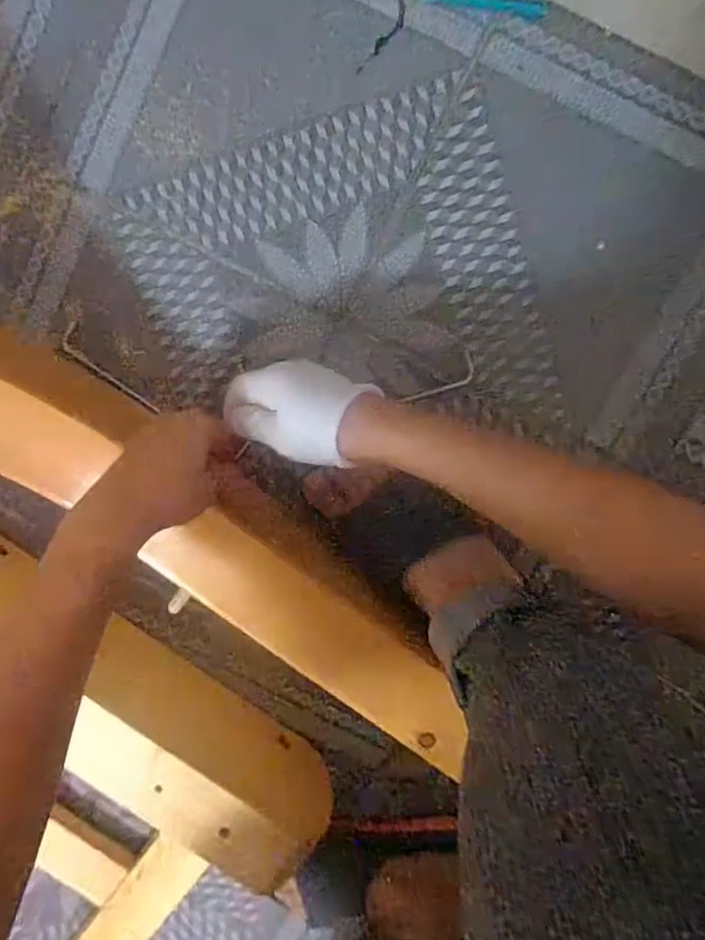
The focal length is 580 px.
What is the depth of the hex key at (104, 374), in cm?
52.1
